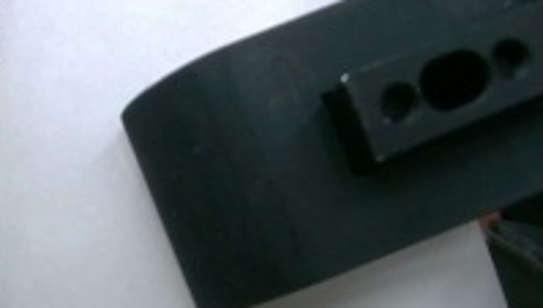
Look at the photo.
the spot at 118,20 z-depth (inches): 2.7
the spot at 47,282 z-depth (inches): 2.6
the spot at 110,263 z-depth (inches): 2.9
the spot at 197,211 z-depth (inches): 2.2
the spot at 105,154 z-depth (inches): 2.6
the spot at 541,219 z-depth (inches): 4.8
